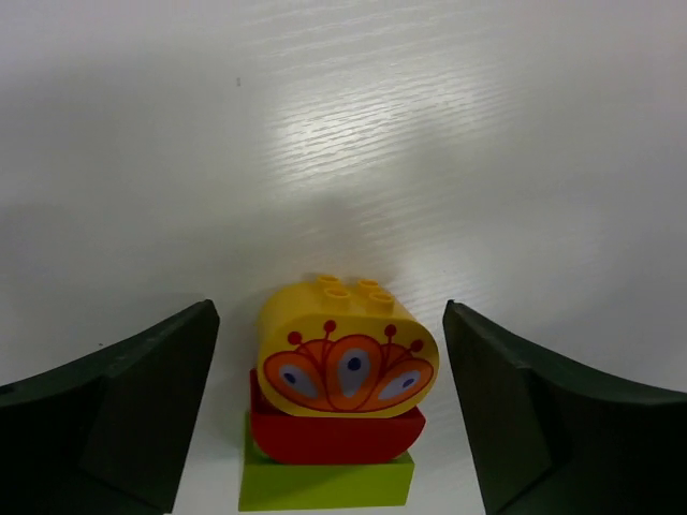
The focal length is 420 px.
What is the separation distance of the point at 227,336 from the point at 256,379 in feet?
0.069

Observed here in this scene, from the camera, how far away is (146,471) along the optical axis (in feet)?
0.321

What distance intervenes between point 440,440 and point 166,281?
0.467 ft

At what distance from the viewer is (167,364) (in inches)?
4.32

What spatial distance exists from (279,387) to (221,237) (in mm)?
57

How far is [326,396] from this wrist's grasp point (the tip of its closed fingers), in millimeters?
29

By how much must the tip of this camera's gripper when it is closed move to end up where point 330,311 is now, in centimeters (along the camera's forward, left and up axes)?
(-1.3, -0.1, 0.1)

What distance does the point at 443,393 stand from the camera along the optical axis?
19.3 cm

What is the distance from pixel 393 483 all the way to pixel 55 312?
0.136 meters

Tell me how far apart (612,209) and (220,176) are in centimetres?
17.0

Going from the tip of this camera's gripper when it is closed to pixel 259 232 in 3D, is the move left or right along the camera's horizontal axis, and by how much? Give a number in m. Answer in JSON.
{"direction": "left", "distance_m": 0.026}

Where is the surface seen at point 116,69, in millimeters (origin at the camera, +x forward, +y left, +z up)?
(131, 73, 59)

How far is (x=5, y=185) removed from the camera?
0.433 ft

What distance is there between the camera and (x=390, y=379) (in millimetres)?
143

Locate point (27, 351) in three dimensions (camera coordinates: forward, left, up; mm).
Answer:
(146, 112, -33)

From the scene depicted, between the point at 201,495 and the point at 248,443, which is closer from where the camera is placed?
the point at 248,443

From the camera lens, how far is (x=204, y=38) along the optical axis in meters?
0.135

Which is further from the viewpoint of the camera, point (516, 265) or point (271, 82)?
point (516, 265)

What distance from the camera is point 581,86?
17.0cm

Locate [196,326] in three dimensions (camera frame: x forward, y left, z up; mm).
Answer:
(131, 47, -21)

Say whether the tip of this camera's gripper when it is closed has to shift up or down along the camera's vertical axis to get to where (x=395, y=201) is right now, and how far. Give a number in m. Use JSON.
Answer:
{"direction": "up", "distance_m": 0.041}

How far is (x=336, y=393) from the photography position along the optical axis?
140mm

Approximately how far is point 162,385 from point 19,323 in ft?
0.247

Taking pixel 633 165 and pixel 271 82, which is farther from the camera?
pixel 633 165

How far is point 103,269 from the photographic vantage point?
0.475ft
